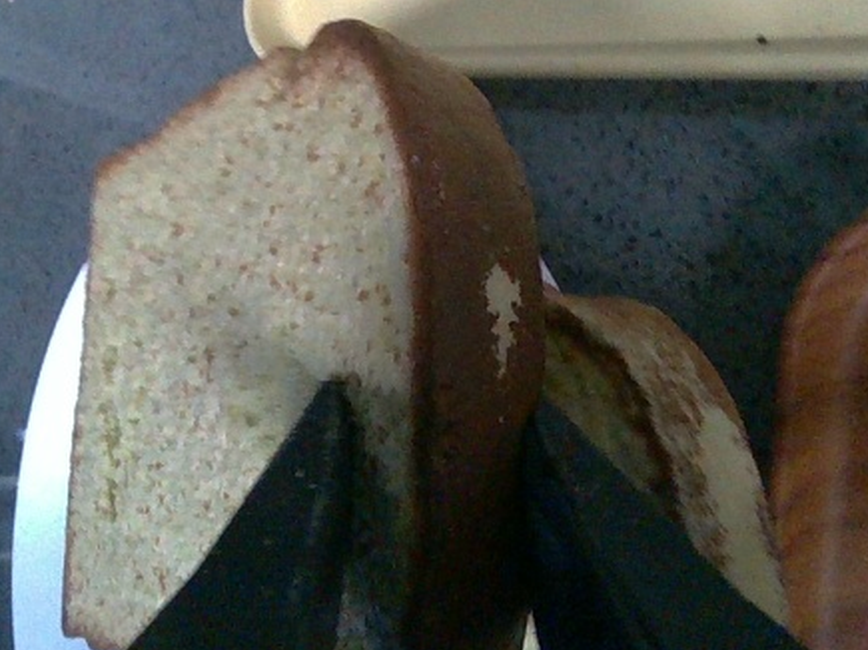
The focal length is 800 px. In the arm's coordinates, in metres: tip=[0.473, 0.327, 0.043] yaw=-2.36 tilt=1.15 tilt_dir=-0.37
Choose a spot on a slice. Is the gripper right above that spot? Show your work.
Slice: pixel (238, 341)
Where the gripper would land: (430, 406)
Offset right in the image ≈ -0.025 m
Offset up in the image ≈ 0.011 m
Image right, in the arm's axes = (cos(yaw), sin(yaw)) = (cos(-2.36), sin(-2.36)) = (-0.710, -0.704)
Image up, in the arm's axes = (-sin(yaw), cos(yaw)) = (0.704, -0.710)
Move = offset right * image right + offset up * image up = -0.025 * (-0.710, -0.704) + 0.011 * (0.704, -0.710) = (0.025, 0.010) m
Target = tip + move = (0.473, 0.327) + (0.025, 0.010) = (0.498, 0.337) m
Length of the move = sqrt(0.025^2 + 0.010^2) = 0.027 m
Lined up (within 0.02 m)? 0.027 >= 0.02, so no
